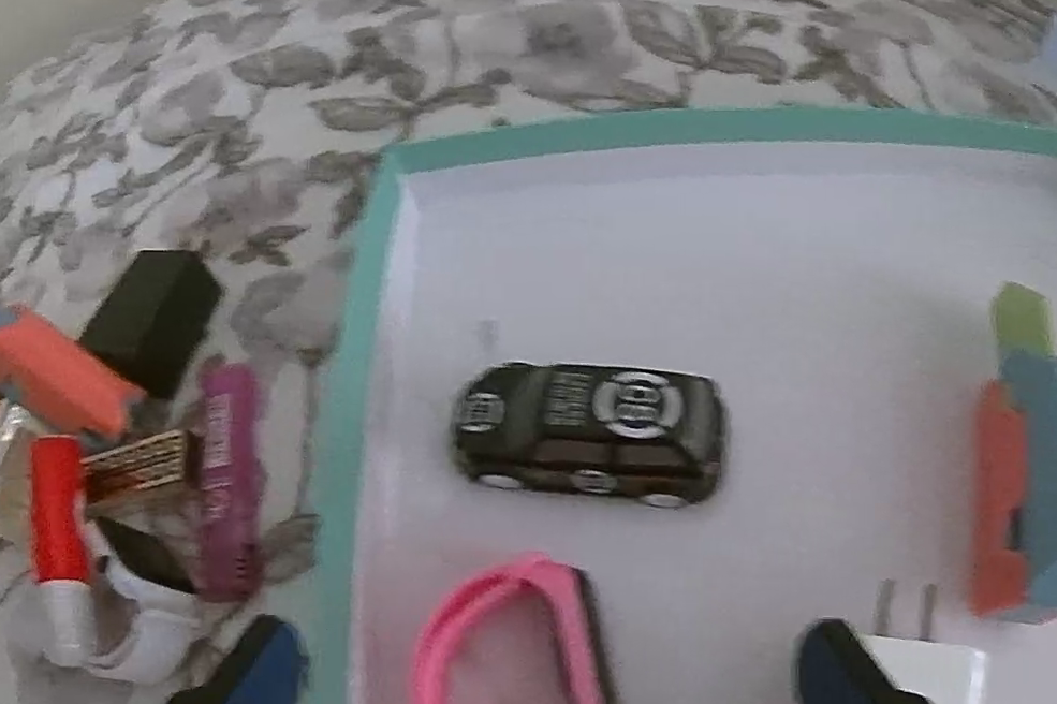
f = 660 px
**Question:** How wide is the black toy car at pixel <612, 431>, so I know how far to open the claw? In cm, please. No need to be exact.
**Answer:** approx. 3 centimeters

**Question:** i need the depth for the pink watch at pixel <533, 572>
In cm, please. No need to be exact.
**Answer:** approx. 15 centimeters

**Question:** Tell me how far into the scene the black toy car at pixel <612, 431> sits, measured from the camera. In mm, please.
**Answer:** approx. 156 millimeters

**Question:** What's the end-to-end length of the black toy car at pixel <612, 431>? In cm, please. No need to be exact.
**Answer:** approx. 7 centimeters

